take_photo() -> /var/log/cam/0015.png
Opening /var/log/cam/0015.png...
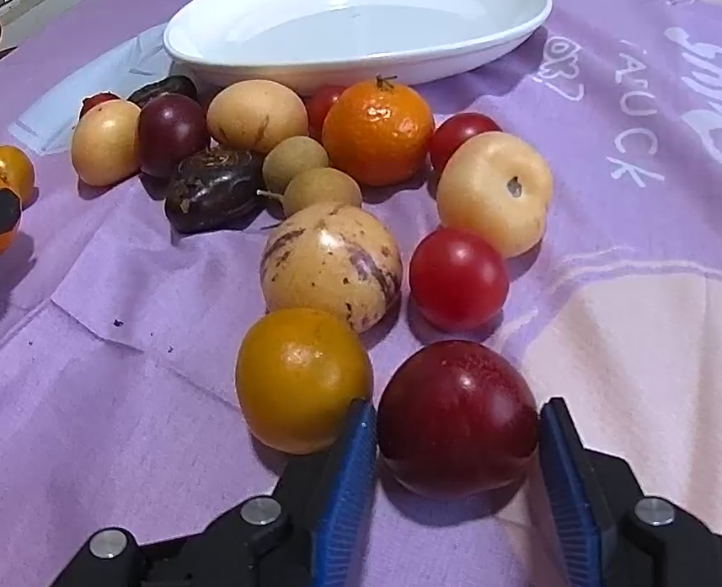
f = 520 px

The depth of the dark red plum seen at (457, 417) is 11 centimeters.
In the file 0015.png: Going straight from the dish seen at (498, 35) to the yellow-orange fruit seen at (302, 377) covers 20 centimeters.
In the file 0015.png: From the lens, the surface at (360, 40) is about 31 centimeters away.
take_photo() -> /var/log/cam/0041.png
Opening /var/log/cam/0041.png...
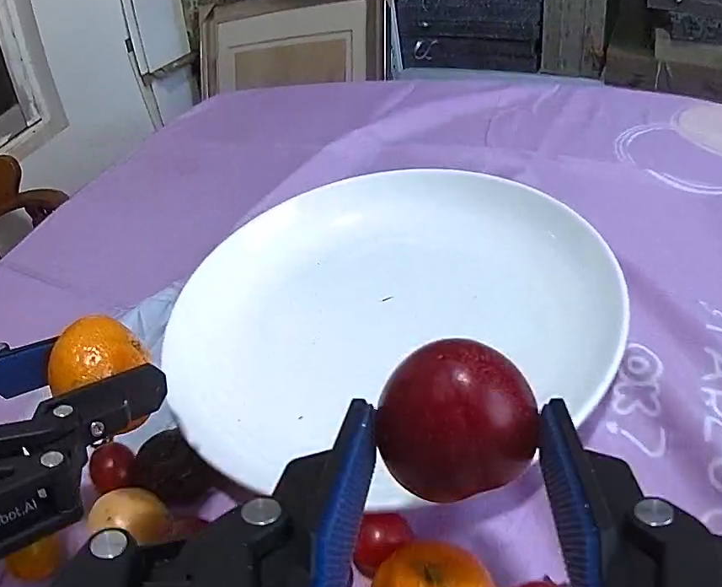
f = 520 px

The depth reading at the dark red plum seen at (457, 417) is 11 centimeters.
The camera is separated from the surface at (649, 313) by 27 centimeters.
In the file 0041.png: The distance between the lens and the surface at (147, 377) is 18 centimeters.
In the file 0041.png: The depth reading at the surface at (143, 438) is 28 centimeters.
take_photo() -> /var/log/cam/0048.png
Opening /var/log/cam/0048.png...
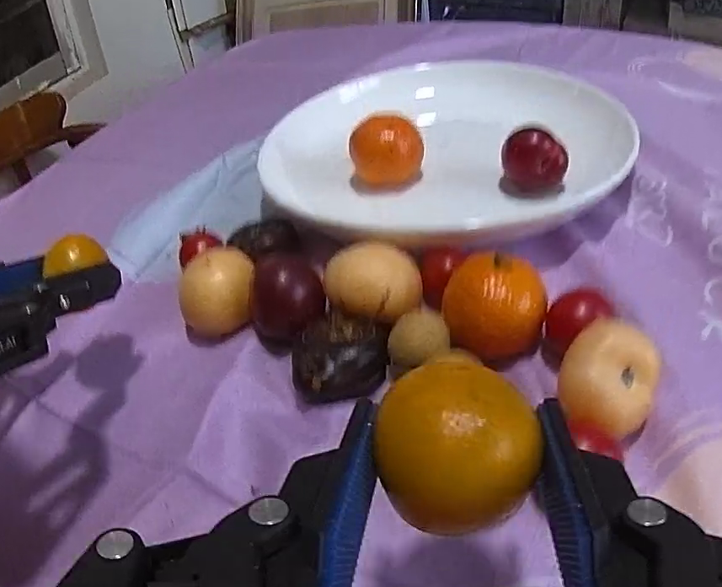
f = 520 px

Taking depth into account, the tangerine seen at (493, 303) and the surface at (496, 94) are 27 centimeters apart.
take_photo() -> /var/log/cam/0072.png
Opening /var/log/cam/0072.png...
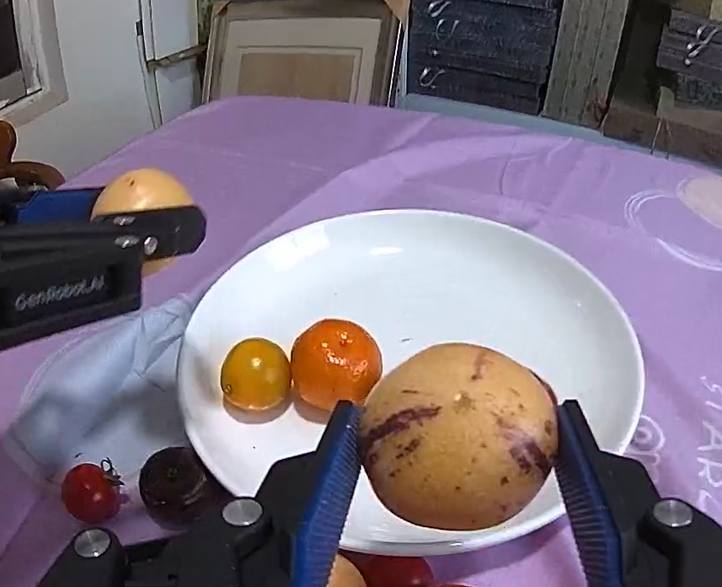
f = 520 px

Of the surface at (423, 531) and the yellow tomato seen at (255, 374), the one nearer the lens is the surface at (423, 531).
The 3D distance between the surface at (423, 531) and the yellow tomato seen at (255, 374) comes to 11 centimeters.
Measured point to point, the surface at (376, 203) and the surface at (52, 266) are 37 centimeters apart.
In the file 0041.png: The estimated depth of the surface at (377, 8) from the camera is 120 centimeters.
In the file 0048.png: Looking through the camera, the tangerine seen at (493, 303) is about 21 centimeters away.
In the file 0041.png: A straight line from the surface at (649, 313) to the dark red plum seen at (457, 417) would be 22 centimeters long.
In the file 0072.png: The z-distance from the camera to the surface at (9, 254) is 10 centimeters.
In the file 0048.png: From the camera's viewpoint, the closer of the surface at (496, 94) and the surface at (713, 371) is the surface at (713, 371).
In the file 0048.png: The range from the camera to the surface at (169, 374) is 26 centimeters.
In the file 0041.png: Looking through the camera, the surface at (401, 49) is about 135 centimeters away.
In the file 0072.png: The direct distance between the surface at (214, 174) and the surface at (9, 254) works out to 47 centimeters.
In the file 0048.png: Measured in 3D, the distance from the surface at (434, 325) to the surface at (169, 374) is 14 centimeters.
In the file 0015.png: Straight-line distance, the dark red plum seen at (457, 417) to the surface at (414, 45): 27 centimeters.
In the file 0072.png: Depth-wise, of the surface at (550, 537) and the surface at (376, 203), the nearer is the surface at (550, 537).
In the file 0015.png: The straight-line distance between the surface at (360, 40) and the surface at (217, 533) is 31 centimeters.
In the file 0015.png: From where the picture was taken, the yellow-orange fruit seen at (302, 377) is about 12 centimeters away.
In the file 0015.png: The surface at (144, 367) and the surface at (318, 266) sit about 7 centimeters from each other.
